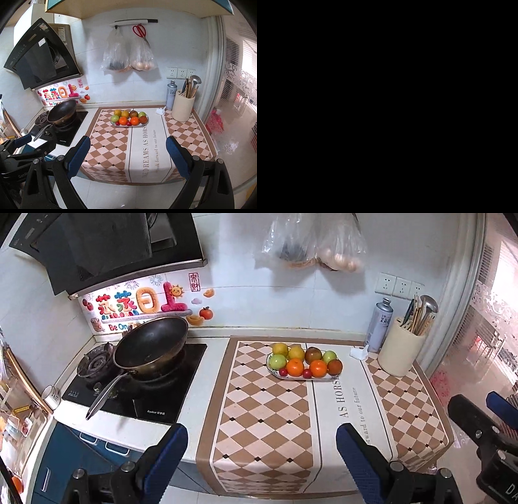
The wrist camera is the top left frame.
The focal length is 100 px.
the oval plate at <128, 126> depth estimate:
688 mm
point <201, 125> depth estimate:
603 mm
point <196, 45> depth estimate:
516 mm
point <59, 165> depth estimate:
61 mm
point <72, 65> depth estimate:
605 mm
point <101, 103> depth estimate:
918 mm
